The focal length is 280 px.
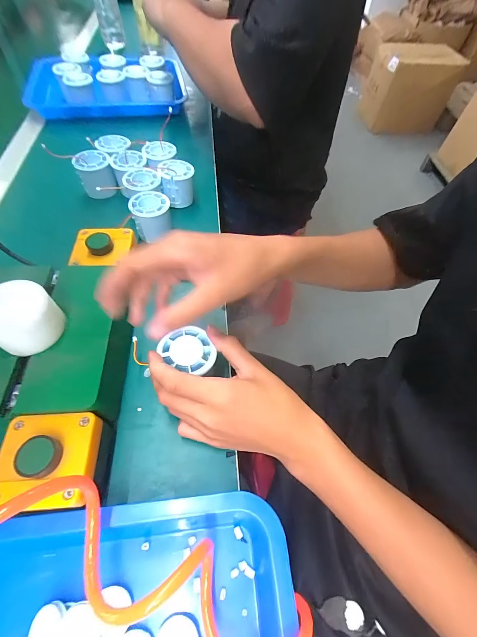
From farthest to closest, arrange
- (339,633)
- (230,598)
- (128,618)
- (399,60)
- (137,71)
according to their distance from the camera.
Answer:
1. (399,60)
2. (137,71)
3. (339,633)
4. (230,598)
5. (128,618)

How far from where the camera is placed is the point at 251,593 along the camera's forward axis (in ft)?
0.726

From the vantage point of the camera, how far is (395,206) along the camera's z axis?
6.676 feet

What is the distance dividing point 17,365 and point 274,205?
64.5 centimetres

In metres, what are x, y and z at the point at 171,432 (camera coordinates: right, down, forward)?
(-0.068, 0.115, 0.285)

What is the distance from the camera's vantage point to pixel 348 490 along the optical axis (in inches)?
9.29

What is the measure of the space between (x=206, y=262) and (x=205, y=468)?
0.629 feet

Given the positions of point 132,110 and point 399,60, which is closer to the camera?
point 132,110

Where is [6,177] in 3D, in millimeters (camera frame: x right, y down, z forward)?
(-526, -319, 642)

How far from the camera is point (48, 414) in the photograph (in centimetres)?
23.7

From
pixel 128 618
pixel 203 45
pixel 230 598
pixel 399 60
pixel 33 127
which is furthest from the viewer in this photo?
pixel 399 60

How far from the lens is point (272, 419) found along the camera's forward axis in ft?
0.794

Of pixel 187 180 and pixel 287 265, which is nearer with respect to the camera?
pixel 287 265

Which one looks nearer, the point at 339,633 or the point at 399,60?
the point at 339,633

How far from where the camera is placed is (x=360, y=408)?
420 millimetres

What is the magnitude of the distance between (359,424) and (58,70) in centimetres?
89.8

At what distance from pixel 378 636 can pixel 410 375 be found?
29.0cm

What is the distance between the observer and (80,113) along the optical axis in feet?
1.953

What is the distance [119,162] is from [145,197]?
100 mm

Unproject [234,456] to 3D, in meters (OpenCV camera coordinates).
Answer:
(-0.004, 0.135, 0.275)

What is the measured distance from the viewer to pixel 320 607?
33.5 centimetres

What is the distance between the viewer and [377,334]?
514 millimetres

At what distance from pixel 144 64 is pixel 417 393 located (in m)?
0.850
